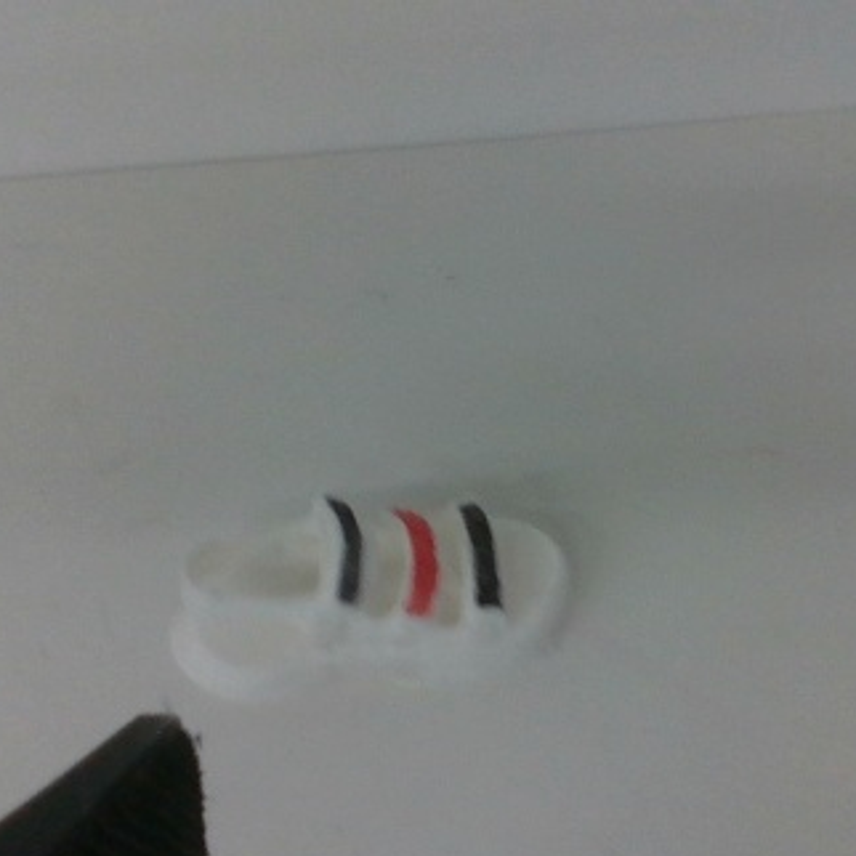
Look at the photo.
**Question:** The shoe at <370, 599>, relative to the gripper: left side or right side?
**Answer:** left

**Question:** how far forward along the gripper's pointing direction is the shoe at <370, 599> relative to the finger tips
(Unit: m) Just the number.
**Answer:** 0.261

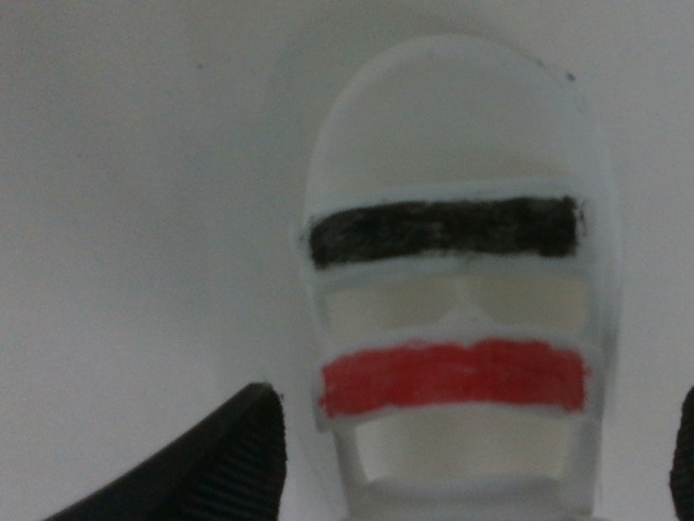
**Question:** how far forward along the gripper's pointing direction is the shoe at <450, 290> relative to the finger tips
(Unit: m) Just the number.
**Answer:** 0.008

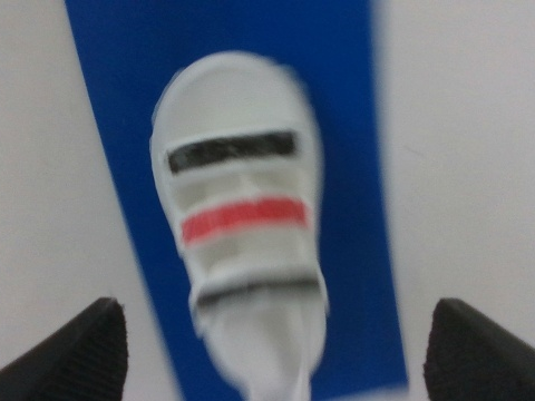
**Question:** how far forward along the gripper's pointing direction is the shoe at <242, 238> relative to the finger tips
(Unit: m) Just the number.
**Answer:** 0.057

